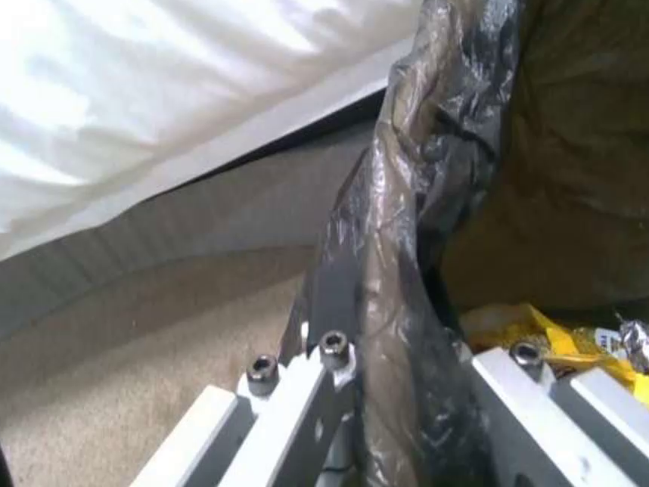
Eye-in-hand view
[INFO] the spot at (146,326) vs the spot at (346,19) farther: spot at (146,326)
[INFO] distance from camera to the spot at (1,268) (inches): 24.6
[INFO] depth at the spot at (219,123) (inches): 15.4
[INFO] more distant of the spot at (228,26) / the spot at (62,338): spot at (62,338)
